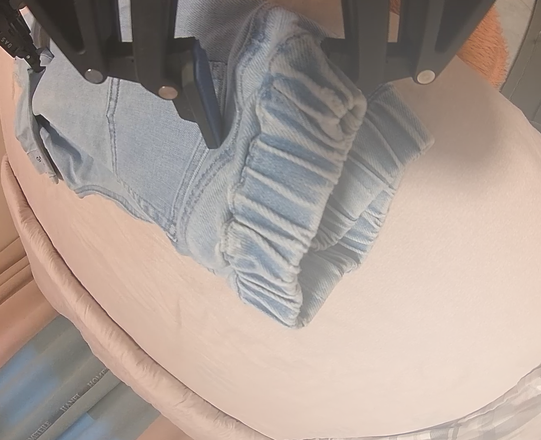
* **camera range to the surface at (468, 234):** 9 centimetres
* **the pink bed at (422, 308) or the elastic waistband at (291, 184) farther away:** The pink bed
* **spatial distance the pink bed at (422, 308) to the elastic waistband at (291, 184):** 11 centimetres
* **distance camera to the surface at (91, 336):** 73 centimetres
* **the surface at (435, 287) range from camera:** 11 centimetres
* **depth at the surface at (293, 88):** 7 centimetres
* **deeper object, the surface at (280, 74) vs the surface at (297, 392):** The surface at (297, 392)
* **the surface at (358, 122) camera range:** 7 centimetres
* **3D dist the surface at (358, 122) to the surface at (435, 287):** 10 centimetres
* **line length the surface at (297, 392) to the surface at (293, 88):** 30 centimetres
